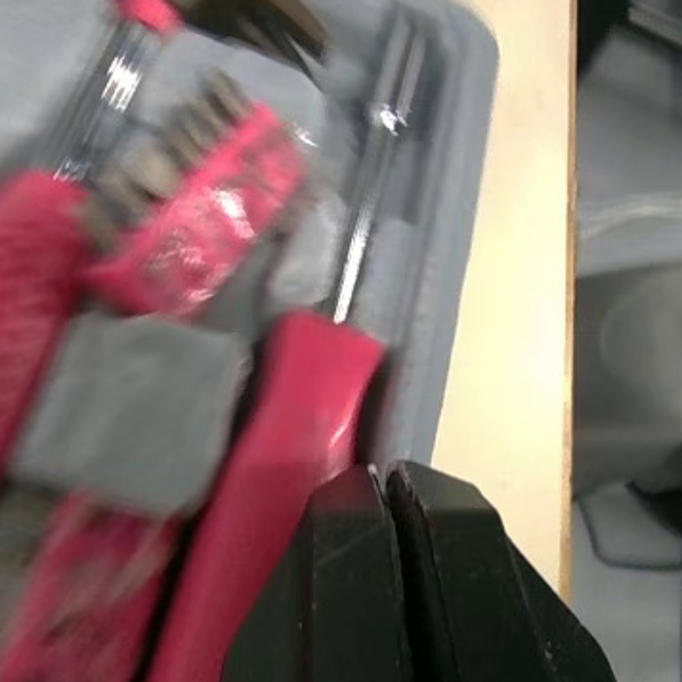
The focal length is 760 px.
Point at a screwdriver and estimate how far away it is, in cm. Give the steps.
Position in the image: (319, 363)
Edges: (236, 446), (326, 480)
Apparent span = √((326 - 236)² + (480 - 446)²) = 96 px
Physical span ≈ 1.4 cm
Distance = focal length · physical span / apparent span = 760 · 1.4 / 96 = 11.1 cm
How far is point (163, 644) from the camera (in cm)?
10.1
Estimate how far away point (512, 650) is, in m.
0.061
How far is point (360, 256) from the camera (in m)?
0.141
